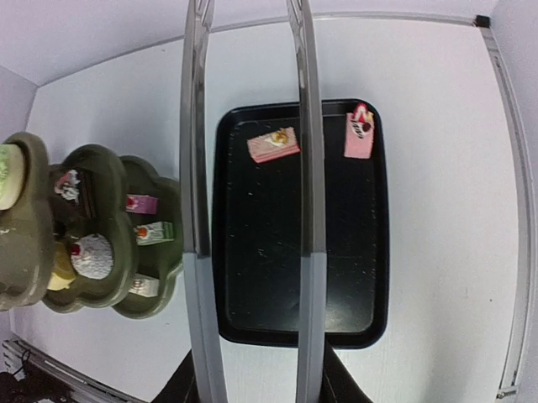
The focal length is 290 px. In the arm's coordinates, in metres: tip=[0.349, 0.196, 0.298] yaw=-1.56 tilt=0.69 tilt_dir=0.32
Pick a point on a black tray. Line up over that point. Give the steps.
Black tray: pixel (256, 196)
Where the gripper would land: (316, 278)
Offset right in the image ≈ -0.081 m
Offset up in the image ≈ 0.118 m
Image right, in the arm's axes = (cos(yaw), sin(yaw)) = (cos(-1.56), sin(-1.56)) = (0.011, -1.000)
Image up, in the arm's axes = (-sin(yaw), cos(yaw)) = (1.000, 0.011)
Move = offset right × image right + offset up × image up = -0.081 × (0.011, -1.000) + 0.118 × (1.000, 0.011) = (0.117, 0.082) m
New position = tip + move = (0.349, 0.196) + (0.117, 0.082) = (0.466, 0.278) m
Distance to move = √(0.117² + 0.082²) = 0.143 m
Lined up before the move (within 0.02 m)? 0.143 ≥ 0.02, so no
